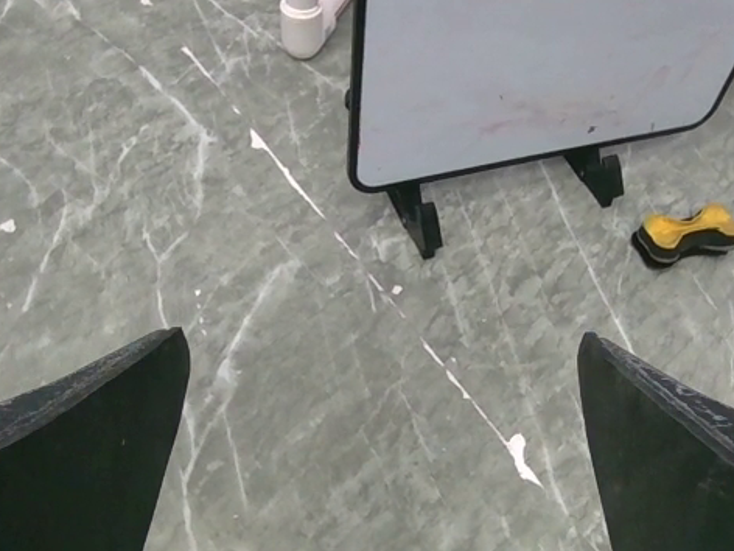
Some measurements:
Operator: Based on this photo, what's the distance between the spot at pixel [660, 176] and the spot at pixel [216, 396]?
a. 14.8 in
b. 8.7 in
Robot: a. 14.8 in
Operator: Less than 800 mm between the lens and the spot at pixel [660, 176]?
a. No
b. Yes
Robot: b. Yes
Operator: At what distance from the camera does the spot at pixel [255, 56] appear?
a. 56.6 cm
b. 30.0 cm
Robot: a. 56.6 cm
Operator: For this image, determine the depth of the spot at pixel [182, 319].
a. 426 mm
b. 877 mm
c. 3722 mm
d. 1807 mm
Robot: a. 426 mm
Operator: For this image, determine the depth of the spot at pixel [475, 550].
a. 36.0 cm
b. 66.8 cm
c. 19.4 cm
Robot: a. 36.0 cm
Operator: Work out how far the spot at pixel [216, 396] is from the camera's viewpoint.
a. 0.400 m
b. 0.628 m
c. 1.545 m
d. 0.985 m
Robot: a. 0.400 m
